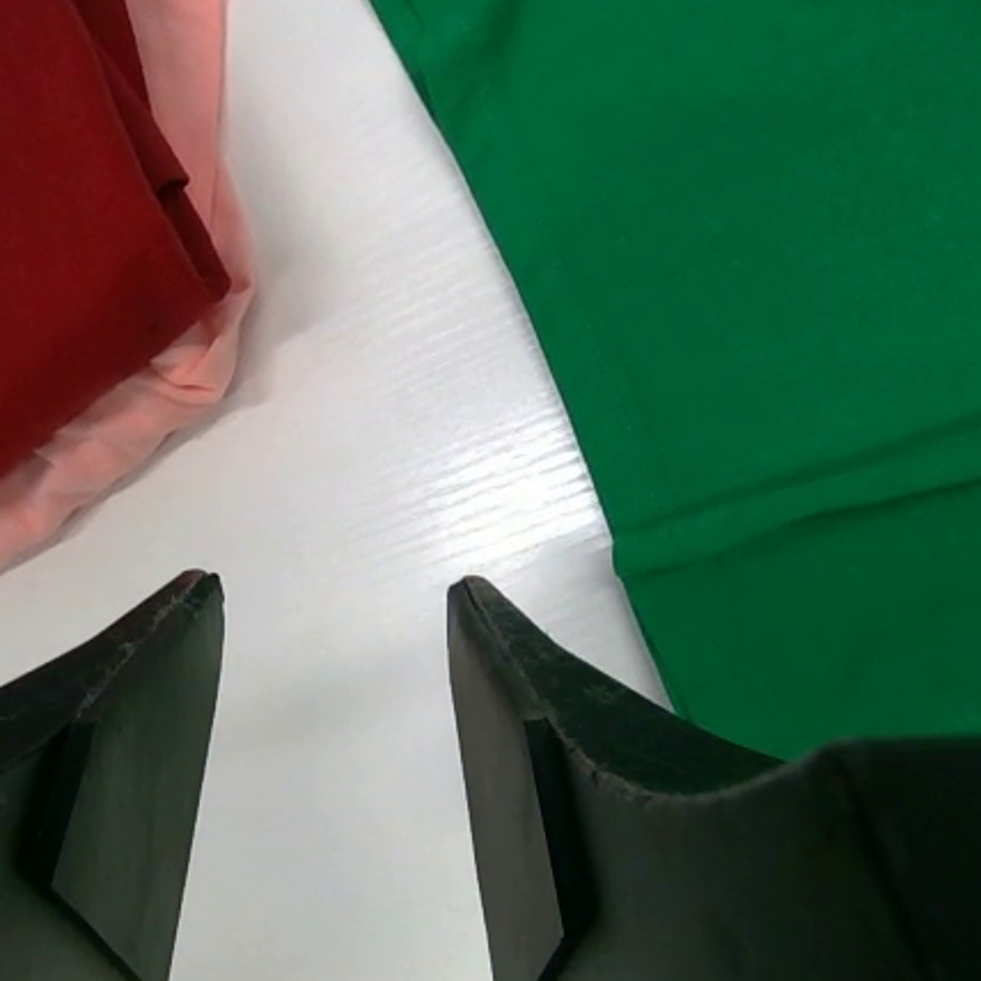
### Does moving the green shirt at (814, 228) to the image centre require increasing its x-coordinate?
no

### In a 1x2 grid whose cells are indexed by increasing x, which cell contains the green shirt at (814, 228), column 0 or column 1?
column 1

